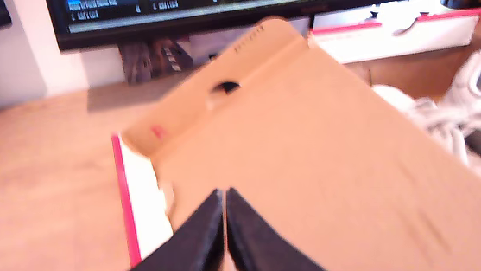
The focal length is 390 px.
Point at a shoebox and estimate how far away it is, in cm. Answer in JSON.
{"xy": [272, 122], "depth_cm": 33.0}
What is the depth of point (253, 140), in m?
0.330
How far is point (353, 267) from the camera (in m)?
0.221
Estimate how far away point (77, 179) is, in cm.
39.4
